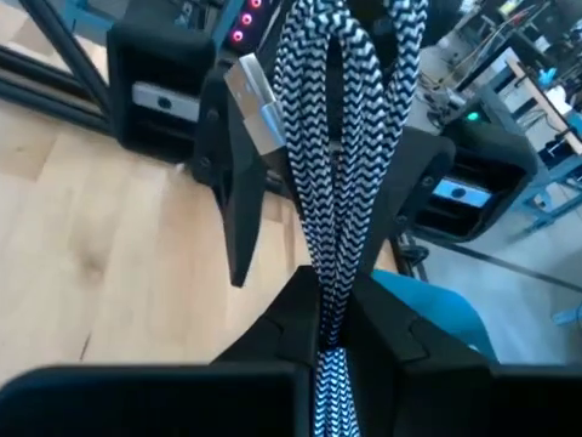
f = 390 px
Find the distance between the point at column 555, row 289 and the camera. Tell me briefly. The distance between the lens and the point at column 555, row 289 is 3152 mm.
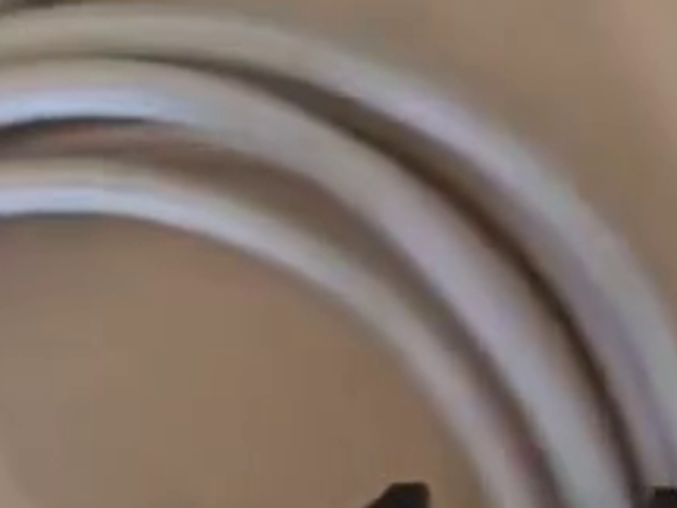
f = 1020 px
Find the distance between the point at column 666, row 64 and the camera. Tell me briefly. The distance between the lens and the point at column 666, row 64 is 121 mm.
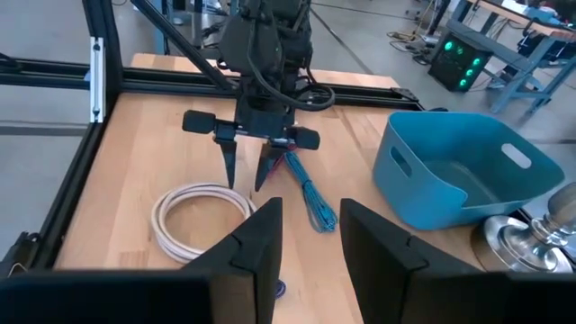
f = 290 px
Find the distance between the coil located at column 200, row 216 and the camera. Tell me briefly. The distance between the lens and the coil located at column 200, row 216 is 411 mm.
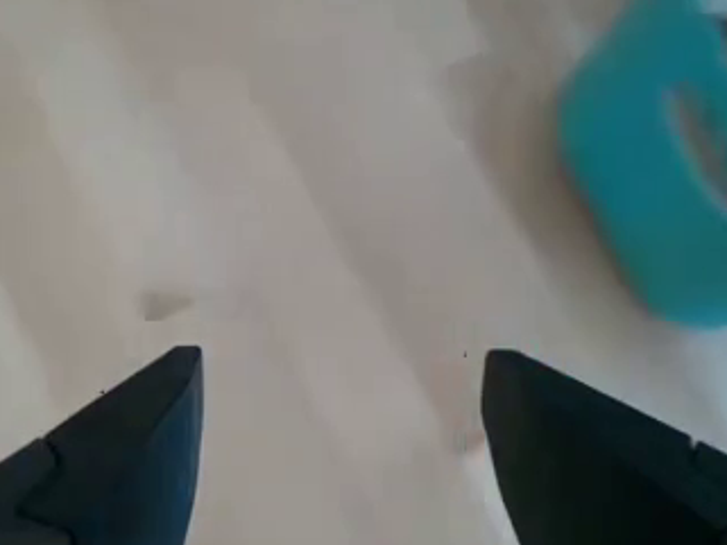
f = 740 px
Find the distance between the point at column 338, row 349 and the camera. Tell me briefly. The distance between the lens and the point at column 338, row 349 is 328 mm.
